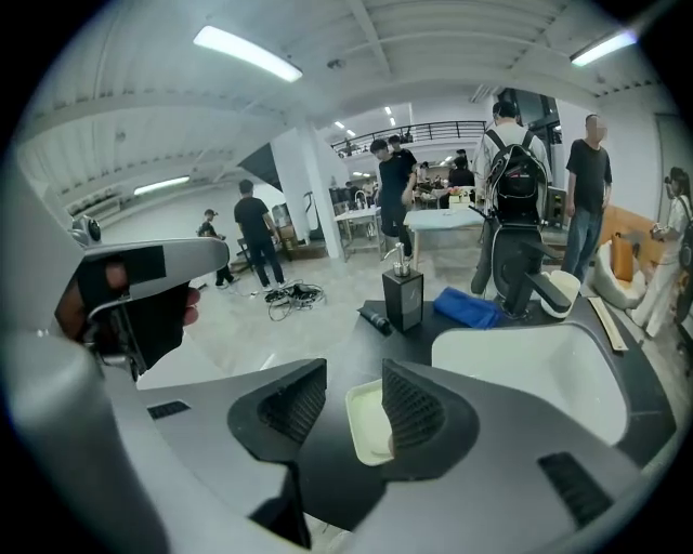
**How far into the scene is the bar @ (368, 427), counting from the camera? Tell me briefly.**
The bar @ (368, 427) is at a depth of 0.7 feet.

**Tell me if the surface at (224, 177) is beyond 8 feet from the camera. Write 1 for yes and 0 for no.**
1

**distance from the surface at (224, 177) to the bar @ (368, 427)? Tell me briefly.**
The direct distance between the surface at (224, 177) and the bar @ (368, 427) works out to 19.6 feet.

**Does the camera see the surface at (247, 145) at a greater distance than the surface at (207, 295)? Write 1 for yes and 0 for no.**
0

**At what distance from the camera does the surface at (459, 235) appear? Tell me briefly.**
From the lens, the surface at (459, 235) is about 8.1 feet away.

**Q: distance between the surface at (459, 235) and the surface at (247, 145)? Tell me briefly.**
The surface at (459, 235) and the surface at (247, 145) are 15.3 feet apart.

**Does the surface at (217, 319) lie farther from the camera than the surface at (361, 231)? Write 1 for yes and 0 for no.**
0

